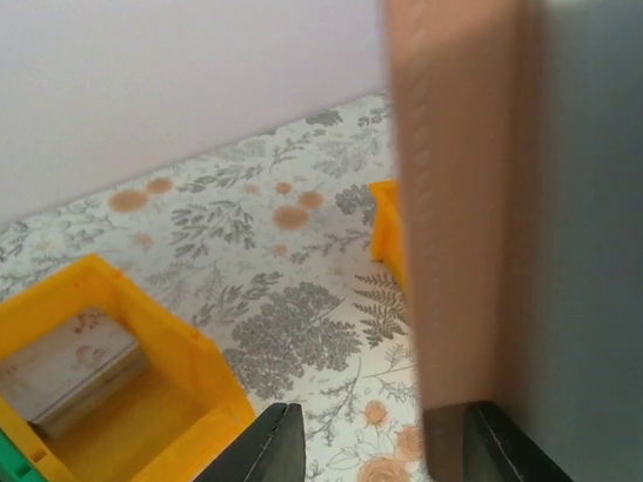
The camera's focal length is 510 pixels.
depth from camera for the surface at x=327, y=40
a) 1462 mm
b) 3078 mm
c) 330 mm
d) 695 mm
d) 695 mm
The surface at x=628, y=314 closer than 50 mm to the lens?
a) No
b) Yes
a) No
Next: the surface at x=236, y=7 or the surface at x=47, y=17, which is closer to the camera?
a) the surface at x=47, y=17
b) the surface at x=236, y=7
a) the surface at x=47, y=17
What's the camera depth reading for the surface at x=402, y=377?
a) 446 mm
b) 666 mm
a) 446 mm
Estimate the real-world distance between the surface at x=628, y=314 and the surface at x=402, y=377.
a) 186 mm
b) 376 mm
b) 376 mm
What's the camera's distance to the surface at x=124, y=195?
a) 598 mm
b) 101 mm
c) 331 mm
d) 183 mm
a) 598 mm
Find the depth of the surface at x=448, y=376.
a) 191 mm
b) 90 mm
b) 90 mm
